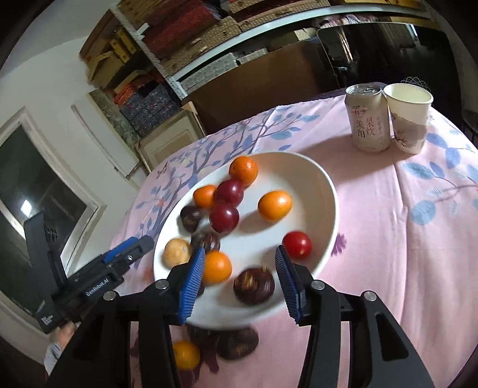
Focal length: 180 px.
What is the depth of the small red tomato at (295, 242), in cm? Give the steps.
Physical size ~ 3.0 cm
Endpoints: (289, 231), (306, 258)
Size in the image = sqrt((306 - 289)**2 + (258 - 231)**2) = 32 px
Distance = focal length * physical size / size in the image = 180 * 3.0 / 32 = 16.9 cm
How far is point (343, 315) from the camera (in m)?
0.062
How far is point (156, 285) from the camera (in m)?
0.073
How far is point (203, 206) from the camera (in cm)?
27.8
